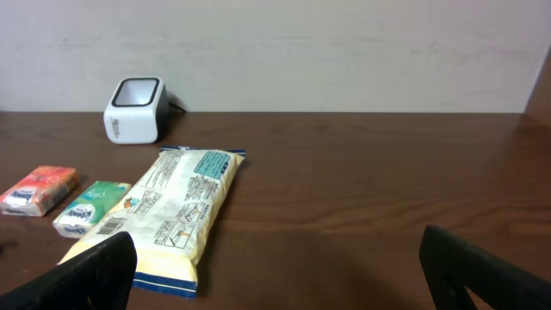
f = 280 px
For the white barcode scanner versus the long white snack bag near (165,211) in the camera frame, the vertical direction is up.
Moving the long white snack bag near (165,211) over to the red-orange packet requires a horizontal shift in the frame to the left.
Toward the red-orange packet, the white barcode scanner must move in the image in this vertical direction: down.
Pushing the long white snack bag near (165,211) to the white barcode scanner moves it, in depth from the camera, farther
With the camera unmoved, the horizontal direction the white barcode scanner must move in to be centred is right.
